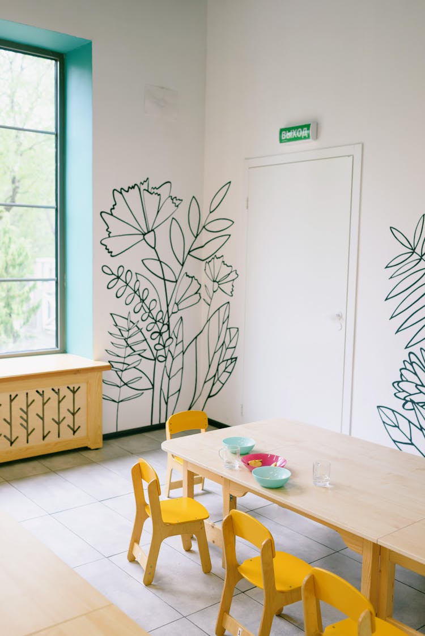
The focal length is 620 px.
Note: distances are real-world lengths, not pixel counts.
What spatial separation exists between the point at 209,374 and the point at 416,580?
2959mm

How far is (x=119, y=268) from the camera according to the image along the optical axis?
5.23 meters

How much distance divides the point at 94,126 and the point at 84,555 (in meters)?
3.27

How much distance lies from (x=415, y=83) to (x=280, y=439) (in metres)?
2.44

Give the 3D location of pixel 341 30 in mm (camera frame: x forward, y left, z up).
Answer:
(4418, -918, 2047)

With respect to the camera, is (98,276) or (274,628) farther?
(98,276)

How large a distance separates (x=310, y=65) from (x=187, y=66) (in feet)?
4.25

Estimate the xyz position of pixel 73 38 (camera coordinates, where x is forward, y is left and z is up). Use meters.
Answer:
(4.82, 1.08, 2.18)

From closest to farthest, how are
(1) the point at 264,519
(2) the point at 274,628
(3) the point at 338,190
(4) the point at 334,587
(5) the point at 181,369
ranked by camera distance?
(4) the point at 334,587 < (2) the point at 274,628 < (1) the point at 264,519 < (3) the point at 338,190 < (5) the point at 181,369

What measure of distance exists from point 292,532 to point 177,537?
26.4 inches

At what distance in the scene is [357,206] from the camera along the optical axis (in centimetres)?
438

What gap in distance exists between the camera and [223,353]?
18.5ft

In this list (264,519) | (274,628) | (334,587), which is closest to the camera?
(334,587)

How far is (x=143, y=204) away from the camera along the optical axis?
5.32m

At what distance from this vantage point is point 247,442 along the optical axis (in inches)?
124

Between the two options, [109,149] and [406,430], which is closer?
[406,430]

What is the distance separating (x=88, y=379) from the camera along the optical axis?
4906 millimetres

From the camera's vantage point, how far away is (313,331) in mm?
4754

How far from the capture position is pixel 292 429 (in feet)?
11.6

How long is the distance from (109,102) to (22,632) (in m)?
4.25

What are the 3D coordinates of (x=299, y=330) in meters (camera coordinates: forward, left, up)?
(4.88, -0.68, -0.10)

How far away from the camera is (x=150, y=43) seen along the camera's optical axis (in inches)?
205

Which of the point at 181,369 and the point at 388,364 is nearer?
the point at 388,364
